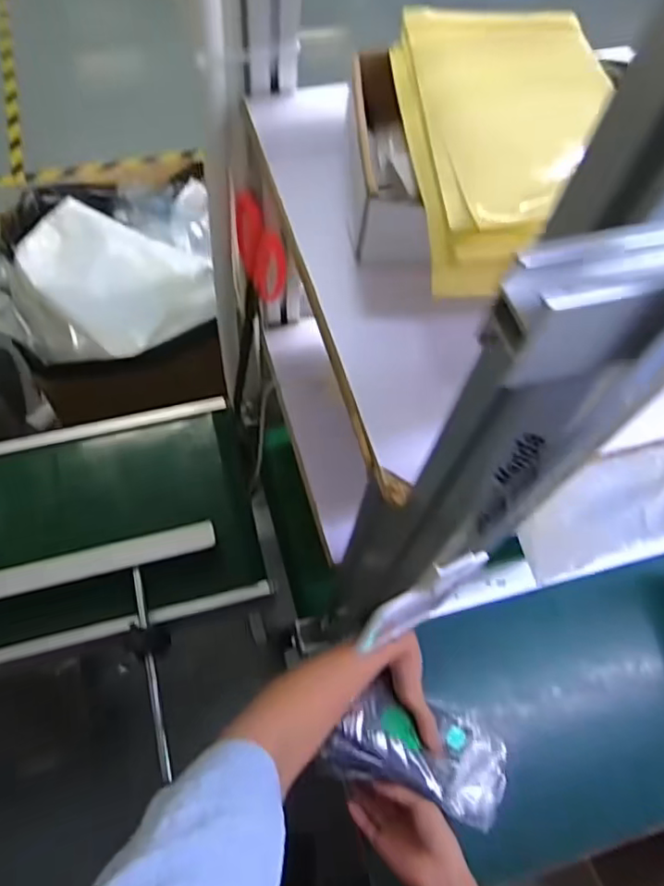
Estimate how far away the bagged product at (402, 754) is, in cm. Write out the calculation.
Edge pixels: (343, 718), (502, 799)
Physical size ~ 19.2 cm
Size in pixels = sqrt((502 - 343)**2 + (799 - 718)**2) = 178 px
Focal length ~ 590 px
Distance = focal length * physical size / size in pixels = 590 * 19.2 / 178 = 63.6 cm
